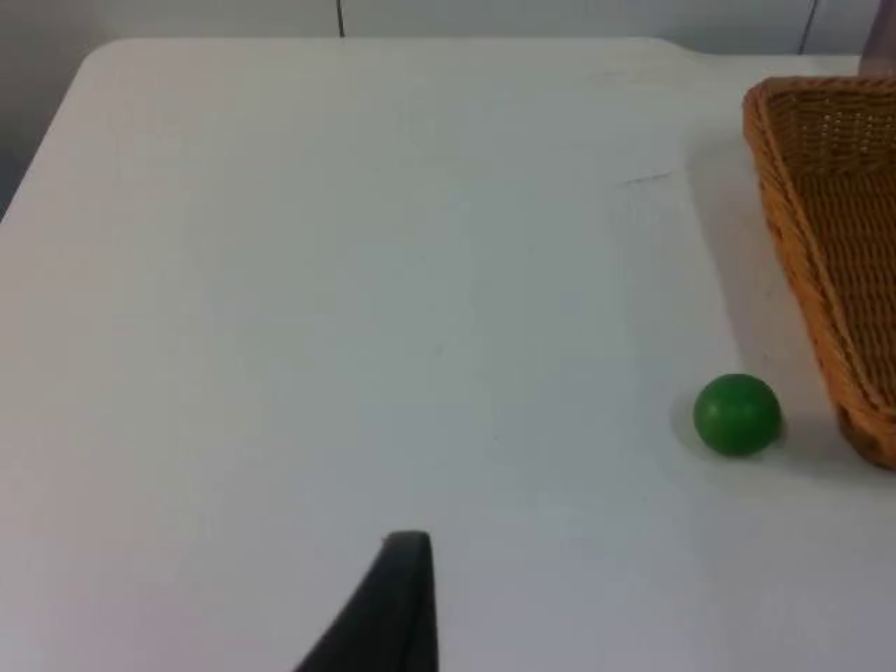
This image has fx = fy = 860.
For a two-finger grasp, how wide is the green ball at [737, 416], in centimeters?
Roughly 4 cm.
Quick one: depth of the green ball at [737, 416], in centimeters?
Roughly 44 cm.
